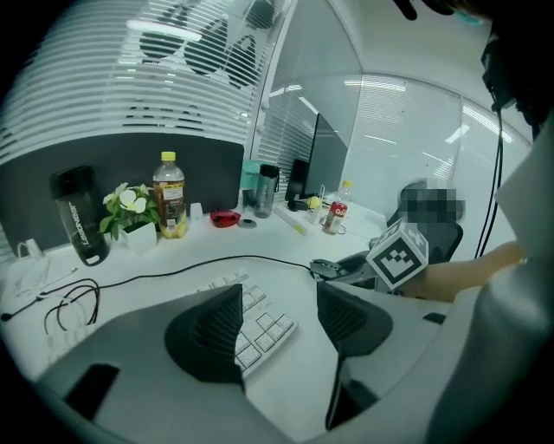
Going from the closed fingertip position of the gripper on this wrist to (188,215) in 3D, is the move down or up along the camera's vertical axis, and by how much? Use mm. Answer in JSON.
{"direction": "up", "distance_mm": 72}

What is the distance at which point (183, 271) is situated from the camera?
209 mm

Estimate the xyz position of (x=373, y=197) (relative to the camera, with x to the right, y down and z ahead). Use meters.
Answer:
(1.041, -0.264, 1.227)

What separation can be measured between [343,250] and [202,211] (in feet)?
1.580

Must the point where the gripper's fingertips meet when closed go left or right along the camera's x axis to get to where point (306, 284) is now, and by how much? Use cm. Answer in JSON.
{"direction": "right", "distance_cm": 5.3}

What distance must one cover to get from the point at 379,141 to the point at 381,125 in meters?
0.192

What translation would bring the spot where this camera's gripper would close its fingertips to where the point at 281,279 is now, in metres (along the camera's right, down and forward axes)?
(0.000, 0.066, 0.145)

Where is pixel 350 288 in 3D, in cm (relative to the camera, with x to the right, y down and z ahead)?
(4.3, 4.0, 6.7)

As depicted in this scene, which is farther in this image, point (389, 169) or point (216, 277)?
point (389, 169)

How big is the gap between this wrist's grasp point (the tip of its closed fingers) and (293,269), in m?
0.189

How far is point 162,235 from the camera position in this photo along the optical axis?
27.4 cm

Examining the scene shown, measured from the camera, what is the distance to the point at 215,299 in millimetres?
62

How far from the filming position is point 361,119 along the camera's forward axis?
109.1 centimetres

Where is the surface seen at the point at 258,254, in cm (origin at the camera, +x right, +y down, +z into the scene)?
(-4.7, 8.0, 31.1)

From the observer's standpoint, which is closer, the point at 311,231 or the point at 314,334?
the point at 314,334

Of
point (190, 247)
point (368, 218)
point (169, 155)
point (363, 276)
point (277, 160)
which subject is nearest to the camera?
point (363, 276)

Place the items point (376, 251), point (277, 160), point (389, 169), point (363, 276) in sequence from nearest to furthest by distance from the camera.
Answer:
point (376, 251)
point (363, 276)
point (277, 160)
point (389, 169)

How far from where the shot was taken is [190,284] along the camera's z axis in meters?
0.191

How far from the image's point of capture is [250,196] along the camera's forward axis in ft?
1.619

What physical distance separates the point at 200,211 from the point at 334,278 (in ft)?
1.338

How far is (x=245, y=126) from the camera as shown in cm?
42.3

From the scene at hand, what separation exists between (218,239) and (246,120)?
44.2 centimetres

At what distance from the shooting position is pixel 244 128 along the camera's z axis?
42.8 centimetres

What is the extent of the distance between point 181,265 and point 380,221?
120.8 centimetres

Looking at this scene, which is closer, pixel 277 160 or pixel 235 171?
pixel 235 171

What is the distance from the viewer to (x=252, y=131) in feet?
1.423

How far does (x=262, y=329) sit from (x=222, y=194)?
400mm
